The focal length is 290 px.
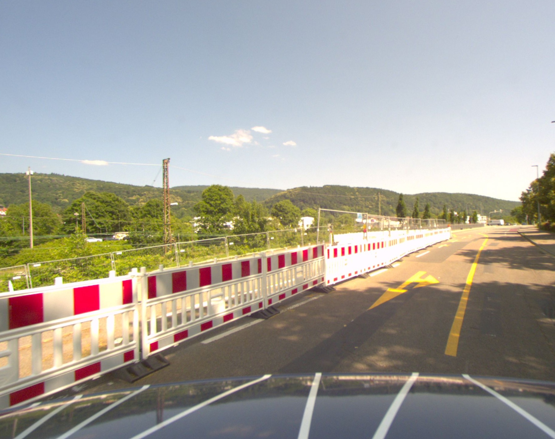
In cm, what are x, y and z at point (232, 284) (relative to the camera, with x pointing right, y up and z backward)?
(-62, -99, -444)

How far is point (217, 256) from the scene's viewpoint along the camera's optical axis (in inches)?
1039

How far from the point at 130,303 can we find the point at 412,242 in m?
14.3

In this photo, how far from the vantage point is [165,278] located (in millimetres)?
18973

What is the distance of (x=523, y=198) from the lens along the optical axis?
5271cm

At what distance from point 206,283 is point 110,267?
2131 centimetres

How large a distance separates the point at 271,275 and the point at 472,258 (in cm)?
1183

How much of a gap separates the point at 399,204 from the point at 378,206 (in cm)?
2618

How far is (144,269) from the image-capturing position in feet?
76.2

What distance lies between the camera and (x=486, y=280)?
25.2 ft

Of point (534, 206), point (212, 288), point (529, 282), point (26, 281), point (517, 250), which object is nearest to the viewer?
point (212, 288)

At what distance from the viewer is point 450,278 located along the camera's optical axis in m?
8.06

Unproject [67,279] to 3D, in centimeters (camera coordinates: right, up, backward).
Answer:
(-1335, -393, -2081)

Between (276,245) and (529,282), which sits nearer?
(529,282)

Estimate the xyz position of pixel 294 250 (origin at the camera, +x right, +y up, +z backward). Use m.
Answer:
(1.82, -2.89, -26.35)

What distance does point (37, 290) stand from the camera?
1986 cm

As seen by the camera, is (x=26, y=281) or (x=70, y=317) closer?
(x=70, y=317)

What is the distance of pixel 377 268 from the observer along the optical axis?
9267 mm

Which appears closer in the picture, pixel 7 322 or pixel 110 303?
pixel 7 322

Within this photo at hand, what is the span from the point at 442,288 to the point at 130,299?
22.6 ft

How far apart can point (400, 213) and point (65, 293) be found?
35.9m

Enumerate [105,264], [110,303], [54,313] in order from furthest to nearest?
[105,264], [110,303], [54,313]

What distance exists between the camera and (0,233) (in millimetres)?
74390
